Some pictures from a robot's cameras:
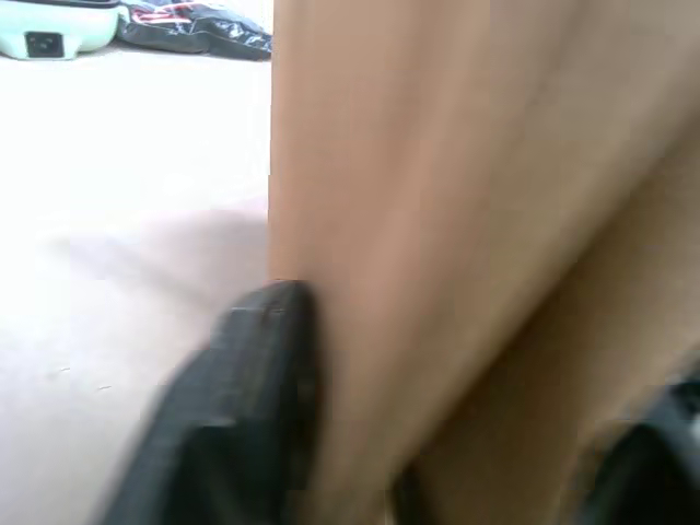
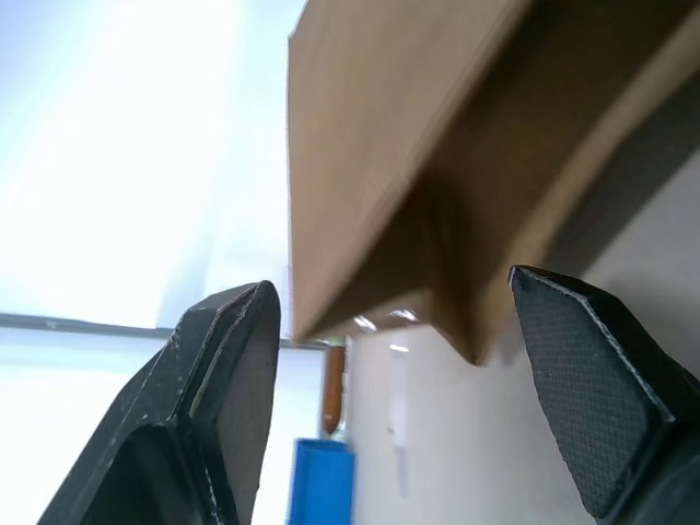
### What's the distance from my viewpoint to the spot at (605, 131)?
9.0 centimeters

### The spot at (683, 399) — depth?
5.7 centimeters

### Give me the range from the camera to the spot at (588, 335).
7.0 centimeters

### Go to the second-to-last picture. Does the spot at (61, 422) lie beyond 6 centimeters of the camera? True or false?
True

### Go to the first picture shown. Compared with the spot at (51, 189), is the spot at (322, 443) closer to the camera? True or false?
True

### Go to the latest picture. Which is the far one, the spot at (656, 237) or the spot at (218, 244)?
The spot at (218, 244)

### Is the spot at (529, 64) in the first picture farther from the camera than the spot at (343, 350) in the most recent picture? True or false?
False

